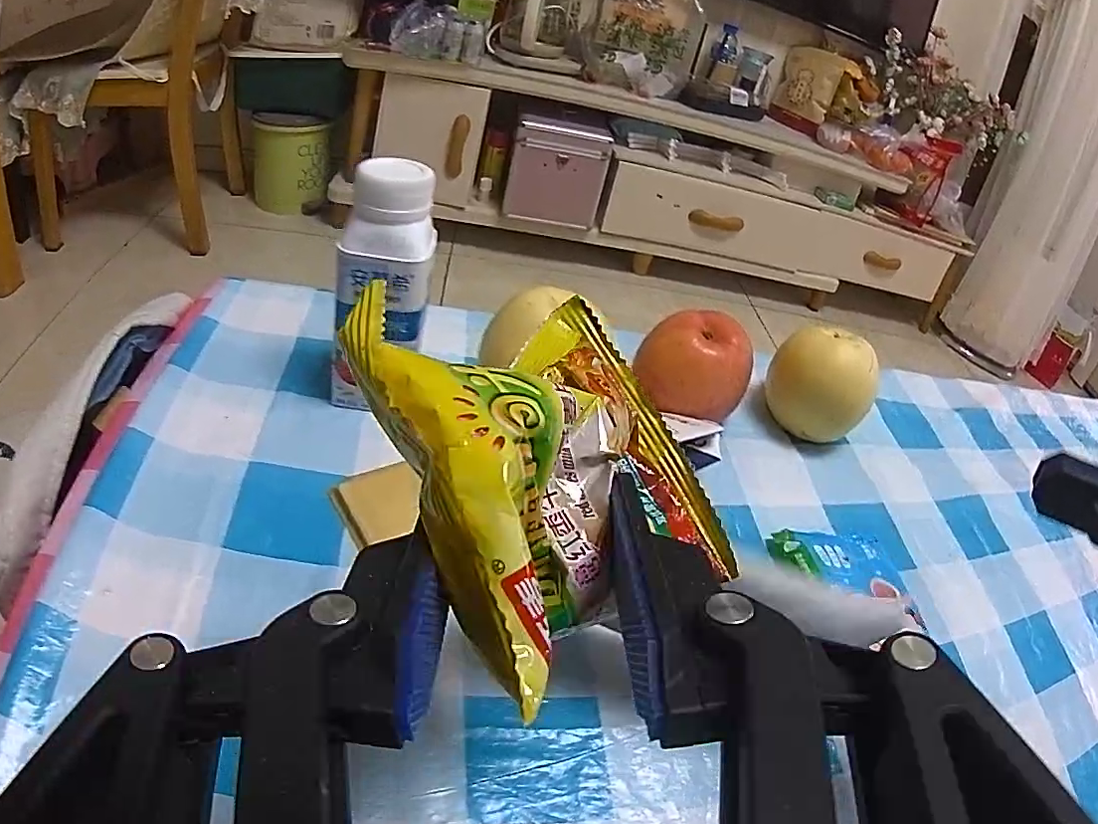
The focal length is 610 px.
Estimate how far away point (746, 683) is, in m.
0.06
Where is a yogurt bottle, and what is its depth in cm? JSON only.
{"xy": [389, 235], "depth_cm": 28.4}
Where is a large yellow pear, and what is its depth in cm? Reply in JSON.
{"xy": [821, 387], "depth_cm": 36.5}
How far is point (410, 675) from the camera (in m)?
0.07
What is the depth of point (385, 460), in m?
0.31
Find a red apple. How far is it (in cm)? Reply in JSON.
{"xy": [693, 360], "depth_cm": 35.4}
